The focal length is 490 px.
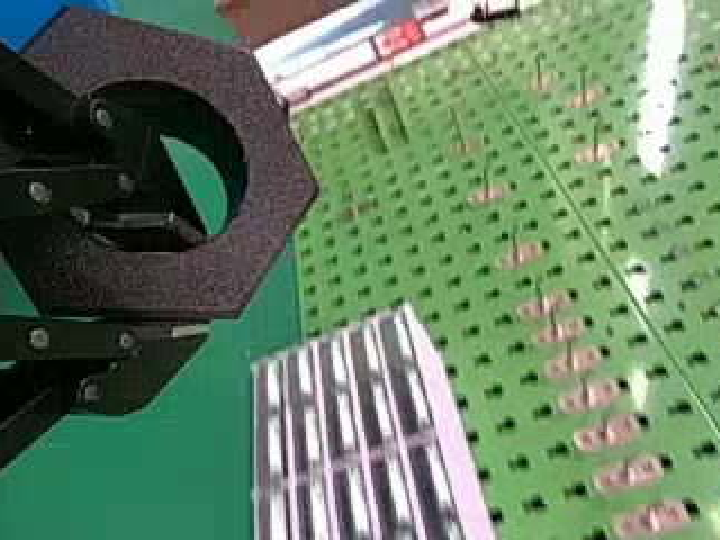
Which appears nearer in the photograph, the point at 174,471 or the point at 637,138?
the point at 174,471

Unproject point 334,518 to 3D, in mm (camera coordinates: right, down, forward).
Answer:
(-25, 245, 477)

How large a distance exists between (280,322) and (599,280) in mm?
487

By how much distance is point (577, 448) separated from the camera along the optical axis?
0.557 meters

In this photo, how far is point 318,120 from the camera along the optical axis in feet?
4.061

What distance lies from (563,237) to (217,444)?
22.37 inches

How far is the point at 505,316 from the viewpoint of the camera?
705 millimetres

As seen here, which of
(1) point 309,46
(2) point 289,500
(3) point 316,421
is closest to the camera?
(2) point 289,500

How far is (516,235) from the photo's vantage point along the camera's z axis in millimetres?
779

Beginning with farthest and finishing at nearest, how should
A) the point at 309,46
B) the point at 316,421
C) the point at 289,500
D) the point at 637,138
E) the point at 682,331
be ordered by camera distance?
the point at 309,46
the point at 637,138
the point at 682,331
the point at 316,421
the point at 289,500

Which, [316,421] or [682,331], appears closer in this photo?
[316,421]

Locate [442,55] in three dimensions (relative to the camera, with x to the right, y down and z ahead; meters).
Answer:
(0.205, -0.534, 1.194)

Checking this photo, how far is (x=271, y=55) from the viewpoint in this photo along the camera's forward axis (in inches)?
135.08

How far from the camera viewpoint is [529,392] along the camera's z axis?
0.621 meters

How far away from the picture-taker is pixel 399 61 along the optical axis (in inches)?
60.57

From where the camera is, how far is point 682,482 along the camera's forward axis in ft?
1.619

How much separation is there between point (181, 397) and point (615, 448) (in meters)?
0.484

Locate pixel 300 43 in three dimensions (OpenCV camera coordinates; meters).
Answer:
(-0.407, -1.576, 3.437)

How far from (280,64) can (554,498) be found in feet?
11.421

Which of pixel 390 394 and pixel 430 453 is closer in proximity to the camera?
pixel 430 453

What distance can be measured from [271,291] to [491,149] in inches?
19.42

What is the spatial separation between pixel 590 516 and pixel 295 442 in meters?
0.338

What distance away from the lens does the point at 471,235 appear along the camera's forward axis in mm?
816
